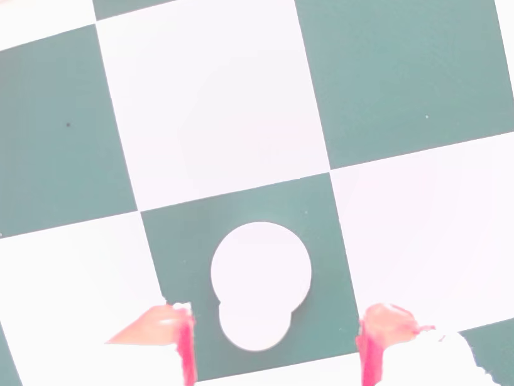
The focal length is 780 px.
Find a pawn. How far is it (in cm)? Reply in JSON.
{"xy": [260, 281], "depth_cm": 14.4}
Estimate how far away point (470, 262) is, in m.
0.148
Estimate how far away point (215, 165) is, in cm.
14.5
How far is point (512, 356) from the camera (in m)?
0.151
